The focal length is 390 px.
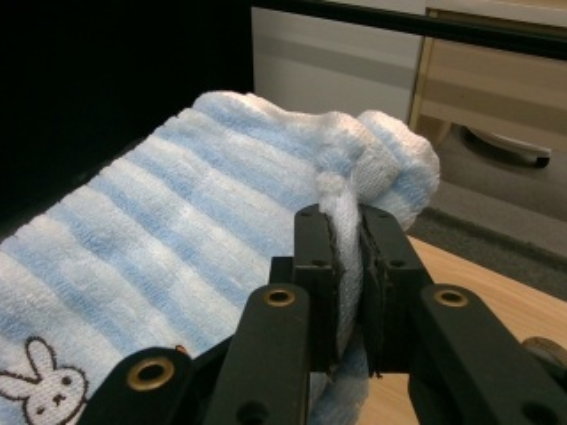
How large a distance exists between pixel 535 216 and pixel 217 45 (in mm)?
1316

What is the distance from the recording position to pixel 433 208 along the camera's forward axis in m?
1.458

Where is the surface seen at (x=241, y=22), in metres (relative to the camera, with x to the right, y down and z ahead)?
(-0.138, -0.641, 1.300)

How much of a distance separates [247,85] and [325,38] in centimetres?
33.5

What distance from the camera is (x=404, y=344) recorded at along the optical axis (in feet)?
0.250

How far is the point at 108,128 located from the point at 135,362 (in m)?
1.394

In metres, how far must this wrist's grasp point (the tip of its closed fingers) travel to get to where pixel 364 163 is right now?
0.024

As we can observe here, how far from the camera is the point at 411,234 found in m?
1.366

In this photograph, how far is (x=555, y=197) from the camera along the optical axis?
4.733ft

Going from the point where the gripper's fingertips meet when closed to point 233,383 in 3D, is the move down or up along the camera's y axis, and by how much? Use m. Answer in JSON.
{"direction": "down", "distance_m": 0.016}

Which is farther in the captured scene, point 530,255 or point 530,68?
point 530,255

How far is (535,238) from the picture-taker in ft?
4.217

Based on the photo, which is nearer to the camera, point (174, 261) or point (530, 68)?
point (174, 261)

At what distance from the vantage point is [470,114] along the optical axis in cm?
125.8

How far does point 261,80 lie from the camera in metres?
1.637

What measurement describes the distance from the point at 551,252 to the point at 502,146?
58.1 centimetres

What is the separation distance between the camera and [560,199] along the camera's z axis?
56.50 inches

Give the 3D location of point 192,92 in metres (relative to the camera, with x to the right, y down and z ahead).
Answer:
(-0.338, -0.447, 1.460)

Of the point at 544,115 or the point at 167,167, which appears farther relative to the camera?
the point at 544,115

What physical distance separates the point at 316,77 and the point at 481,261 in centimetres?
90.2

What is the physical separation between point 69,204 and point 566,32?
123.0cm

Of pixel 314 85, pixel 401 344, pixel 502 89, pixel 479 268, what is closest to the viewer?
pixel 401 344

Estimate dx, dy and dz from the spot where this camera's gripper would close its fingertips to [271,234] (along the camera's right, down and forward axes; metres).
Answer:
(-0.020, 0.001, 0.018)

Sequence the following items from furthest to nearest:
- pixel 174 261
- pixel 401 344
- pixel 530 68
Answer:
pixel 530 68, pixel 174 261, pixel 401 344

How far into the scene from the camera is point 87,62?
1.165 meters

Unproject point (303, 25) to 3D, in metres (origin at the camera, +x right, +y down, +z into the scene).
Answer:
(0.076, -0.684, 1.402)

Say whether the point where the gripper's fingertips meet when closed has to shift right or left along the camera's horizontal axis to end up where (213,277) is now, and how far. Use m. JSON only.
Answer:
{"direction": "left", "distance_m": 0.038}
